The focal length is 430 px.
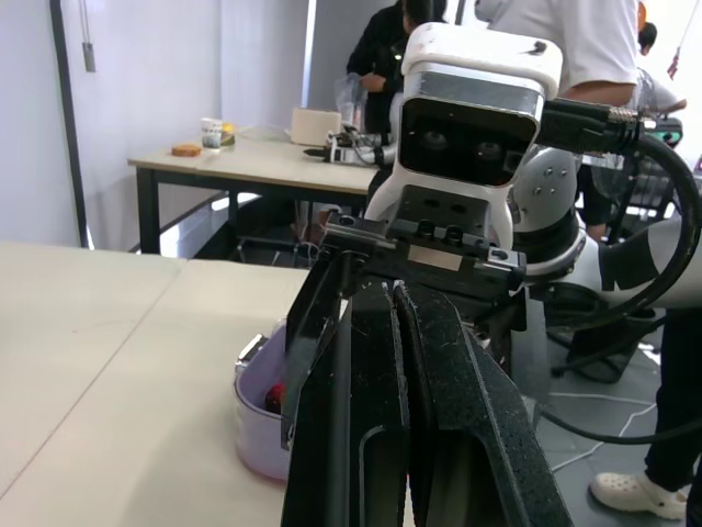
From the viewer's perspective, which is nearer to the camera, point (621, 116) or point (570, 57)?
point (621, 116)

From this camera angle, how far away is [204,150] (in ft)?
4.205

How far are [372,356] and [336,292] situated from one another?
8.0cm

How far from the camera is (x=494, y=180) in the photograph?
0.488 ft

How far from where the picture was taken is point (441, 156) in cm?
14.5

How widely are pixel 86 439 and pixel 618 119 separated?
41.1 cm

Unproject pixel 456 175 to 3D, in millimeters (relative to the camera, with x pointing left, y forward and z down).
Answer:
(-36, 151, -30)

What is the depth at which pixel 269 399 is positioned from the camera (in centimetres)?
36.6

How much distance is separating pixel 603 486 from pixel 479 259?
4.100ft

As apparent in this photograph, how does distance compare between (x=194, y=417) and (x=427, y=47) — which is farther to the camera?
(x=194, y=417)

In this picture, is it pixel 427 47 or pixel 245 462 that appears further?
pixel 245 462

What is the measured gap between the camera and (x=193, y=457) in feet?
1.115

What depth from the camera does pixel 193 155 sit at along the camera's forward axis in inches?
47.09

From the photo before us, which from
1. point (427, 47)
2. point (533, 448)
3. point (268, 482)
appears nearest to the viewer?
point (533, 448)

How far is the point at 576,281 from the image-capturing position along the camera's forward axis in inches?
11.67

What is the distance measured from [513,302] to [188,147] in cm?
121.7

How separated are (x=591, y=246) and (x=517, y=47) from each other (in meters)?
0.229

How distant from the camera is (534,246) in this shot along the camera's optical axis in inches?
11.13

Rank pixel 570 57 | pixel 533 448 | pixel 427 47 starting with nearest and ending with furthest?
pixel 533 448 < pixel 427 47 < pixel 570 57

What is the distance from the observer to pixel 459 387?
6.2cm

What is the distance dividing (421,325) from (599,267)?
0.286 meters

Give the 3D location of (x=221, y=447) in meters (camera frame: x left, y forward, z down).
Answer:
(0.108, 0.350, 0.151)

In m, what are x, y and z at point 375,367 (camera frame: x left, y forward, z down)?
(-0.003, 0.065, 0.016)
